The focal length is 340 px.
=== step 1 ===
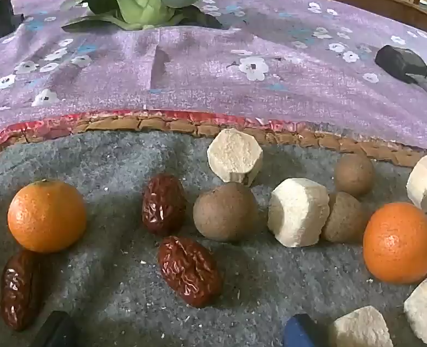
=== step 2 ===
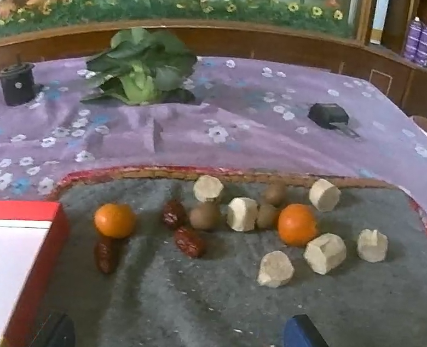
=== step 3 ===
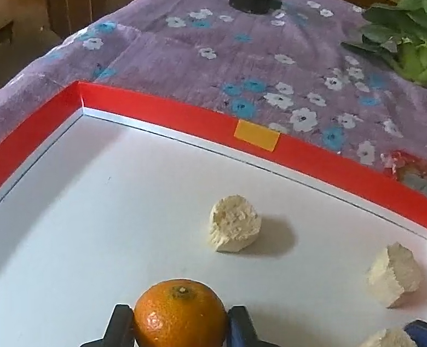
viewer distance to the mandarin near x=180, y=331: 96 mm
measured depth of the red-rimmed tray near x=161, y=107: 204 mm
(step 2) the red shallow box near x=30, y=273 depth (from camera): 183 mm
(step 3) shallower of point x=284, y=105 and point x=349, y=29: point x=284, y=105
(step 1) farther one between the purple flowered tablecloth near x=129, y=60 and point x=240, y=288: the purple flowered tablecloth near x=129, y=60
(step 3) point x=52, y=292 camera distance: 131 mm
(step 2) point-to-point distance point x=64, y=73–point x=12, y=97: 156 mm
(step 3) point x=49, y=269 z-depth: 139 mm
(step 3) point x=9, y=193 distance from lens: 166 mm
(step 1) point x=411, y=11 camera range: 1080 mm
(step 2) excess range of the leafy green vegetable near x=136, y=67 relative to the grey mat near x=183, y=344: 263 mm
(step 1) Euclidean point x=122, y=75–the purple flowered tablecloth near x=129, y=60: 28 mm
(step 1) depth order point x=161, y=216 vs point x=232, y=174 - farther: point x=232, y=174
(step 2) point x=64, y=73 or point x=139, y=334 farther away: point x=64, y=73
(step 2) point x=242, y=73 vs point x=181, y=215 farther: point x=242, y=73
